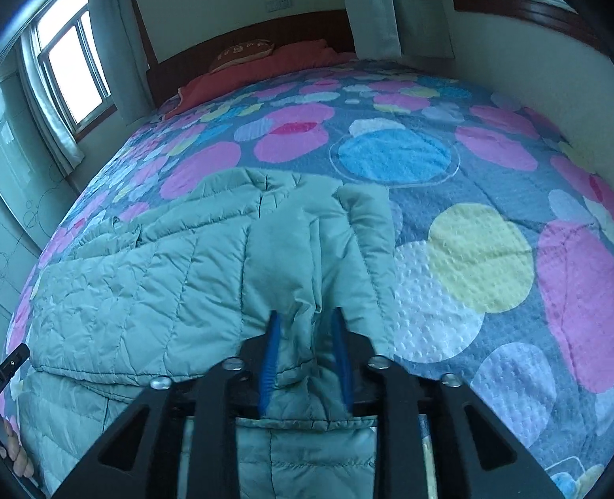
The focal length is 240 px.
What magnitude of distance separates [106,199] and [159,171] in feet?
0.637

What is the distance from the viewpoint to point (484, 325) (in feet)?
0.403

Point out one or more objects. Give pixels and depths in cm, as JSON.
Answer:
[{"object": "sleeve", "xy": [303, 269], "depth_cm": 16.3}]

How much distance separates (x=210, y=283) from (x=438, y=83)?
0.720m

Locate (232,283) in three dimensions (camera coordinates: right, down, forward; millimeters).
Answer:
(-55, 25, 174)

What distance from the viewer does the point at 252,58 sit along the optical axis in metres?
0.919

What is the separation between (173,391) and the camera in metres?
0.060

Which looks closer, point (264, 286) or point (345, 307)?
point (345, 307)

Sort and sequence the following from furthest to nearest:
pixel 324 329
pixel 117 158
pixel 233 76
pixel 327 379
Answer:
pixel 233 76, pixel 117 158, pixel 324 329, pixel 327 379

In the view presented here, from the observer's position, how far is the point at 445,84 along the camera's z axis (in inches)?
18.31

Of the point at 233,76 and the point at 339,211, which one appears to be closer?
the point at 339,211

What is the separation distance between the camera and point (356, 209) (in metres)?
0.177

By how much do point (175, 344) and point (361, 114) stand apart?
421 millimetres

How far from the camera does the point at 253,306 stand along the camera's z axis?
15.8 cm

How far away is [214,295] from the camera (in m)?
0.171

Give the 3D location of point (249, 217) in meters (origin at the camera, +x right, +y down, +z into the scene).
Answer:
(-0.054, -0.030, 0.223)

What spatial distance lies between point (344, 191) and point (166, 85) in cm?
176.1

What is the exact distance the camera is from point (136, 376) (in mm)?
124
